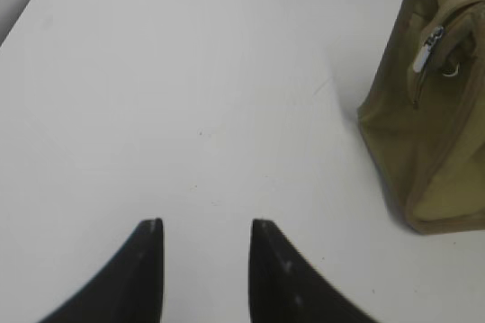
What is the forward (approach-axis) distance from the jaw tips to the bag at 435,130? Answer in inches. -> 9.3 inches.
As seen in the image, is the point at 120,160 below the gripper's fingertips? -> No.
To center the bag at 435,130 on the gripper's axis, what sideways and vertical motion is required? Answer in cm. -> 18.7 centimetres right, 5.3 centimetres down.
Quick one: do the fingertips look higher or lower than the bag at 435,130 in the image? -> Lower.
